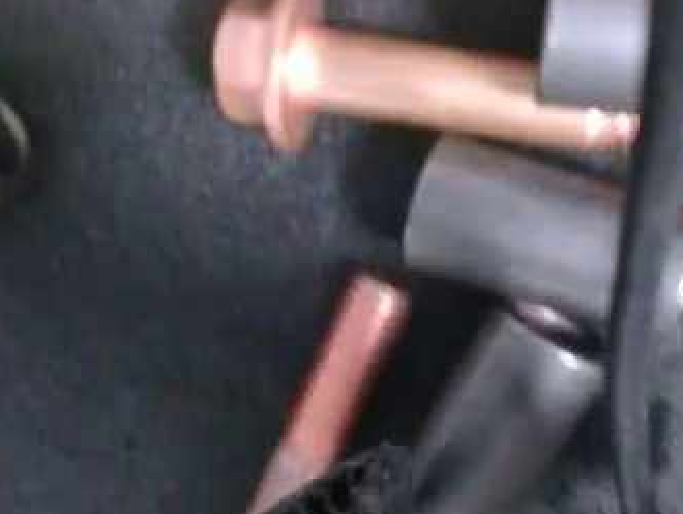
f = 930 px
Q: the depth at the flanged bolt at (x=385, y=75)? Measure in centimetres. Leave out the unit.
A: 12.1
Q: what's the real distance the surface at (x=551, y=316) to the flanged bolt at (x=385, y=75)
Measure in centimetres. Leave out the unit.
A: 3.7
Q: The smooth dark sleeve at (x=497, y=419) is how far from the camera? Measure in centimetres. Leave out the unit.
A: 12.2
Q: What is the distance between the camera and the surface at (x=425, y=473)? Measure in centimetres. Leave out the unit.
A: 12.9
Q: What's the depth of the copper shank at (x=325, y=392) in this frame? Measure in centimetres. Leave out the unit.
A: 13.5
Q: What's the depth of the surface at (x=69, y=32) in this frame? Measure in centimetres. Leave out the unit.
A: 14.3
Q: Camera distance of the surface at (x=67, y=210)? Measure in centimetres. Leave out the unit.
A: 14.9
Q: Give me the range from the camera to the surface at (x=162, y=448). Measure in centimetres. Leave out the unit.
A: 15.2
